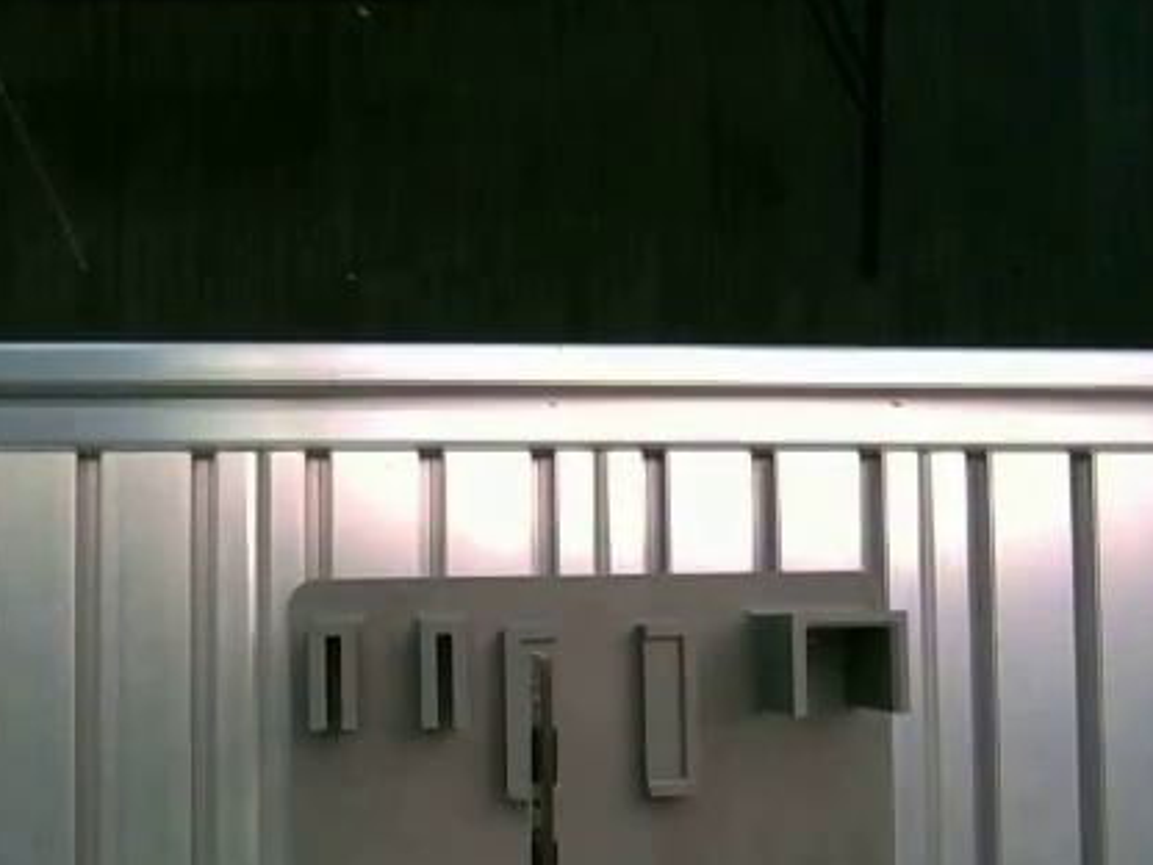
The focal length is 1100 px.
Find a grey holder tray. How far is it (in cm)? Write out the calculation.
Pixel: (724, 702)
Edge pixels: (298, 859), (891, 850)
Span in pixels = sqrt((891 - 298)^2 + (859 - 850)^2) = 593 px
Actual span ≈ 20.6 cm
Distance from the camera = focal length * actual span / span in pixels = 1100 * 20.6 / 593 = 38.2 cm
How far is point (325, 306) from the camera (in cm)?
117.8
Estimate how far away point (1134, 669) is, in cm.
39.7
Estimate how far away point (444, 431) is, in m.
0.39
